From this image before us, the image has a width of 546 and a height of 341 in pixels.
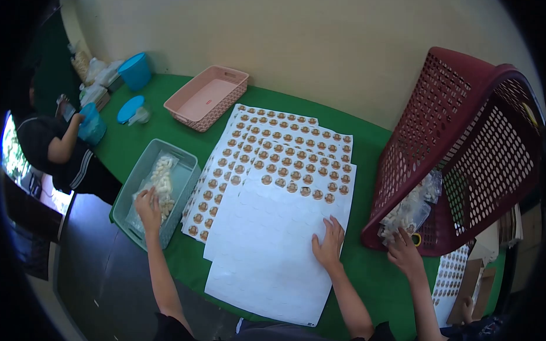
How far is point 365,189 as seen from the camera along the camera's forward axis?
50.3 cm

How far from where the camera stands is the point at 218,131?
612 millimetres

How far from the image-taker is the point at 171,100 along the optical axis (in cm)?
59.5

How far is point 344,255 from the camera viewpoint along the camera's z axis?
1.387 ft

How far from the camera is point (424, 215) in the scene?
36.8cm

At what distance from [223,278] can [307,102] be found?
0.71 metres

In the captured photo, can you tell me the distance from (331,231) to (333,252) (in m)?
0.06

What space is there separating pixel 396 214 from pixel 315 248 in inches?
10.21

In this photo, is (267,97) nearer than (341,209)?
No

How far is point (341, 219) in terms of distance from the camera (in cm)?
47.6

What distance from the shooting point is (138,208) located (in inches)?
14.29

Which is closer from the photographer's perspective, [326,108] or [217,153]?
[217,153]

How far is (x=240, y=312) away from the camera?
36.4 centimetres

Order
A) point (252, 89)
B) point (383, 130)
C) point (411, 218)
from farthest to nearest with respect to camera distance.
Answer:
point (252, 89) → point (383, 130) → point (411, 218)

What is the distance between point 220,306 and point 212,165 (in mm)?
433

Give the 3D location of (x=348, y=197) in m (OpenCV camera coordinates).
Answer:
(0.227, 0.084, 0.505)

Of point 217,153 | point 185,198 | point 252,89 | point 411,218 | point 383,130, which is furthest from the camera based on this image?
point 252,89

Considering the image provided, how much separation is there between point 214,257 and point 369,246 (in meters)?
0.42

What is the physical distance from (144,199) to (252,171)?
0.33 meters

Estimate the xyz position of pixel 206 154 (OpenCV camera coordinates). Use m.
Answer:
(-0.220, -0.052, 0.566)

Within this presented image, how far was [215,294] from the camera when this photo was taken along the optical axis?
38.6 centimetres

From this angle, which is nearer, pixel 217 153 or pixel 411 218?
pixel 411 218

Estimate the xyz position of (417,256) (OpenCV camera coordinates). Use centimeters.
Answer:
(34.3, 21.1, 28.8)
